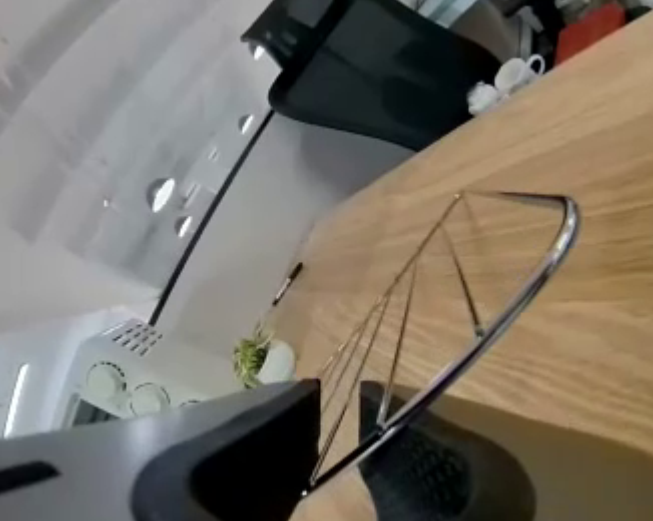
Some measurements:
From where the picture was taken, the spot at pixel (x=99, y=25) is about 227 centimetres away.
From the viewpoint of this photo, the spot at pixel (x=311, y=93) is 62 centimetres away.
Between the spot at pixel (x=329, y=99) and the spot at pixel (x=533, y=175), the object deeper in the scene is the spot at pixel (x=329, y=99).
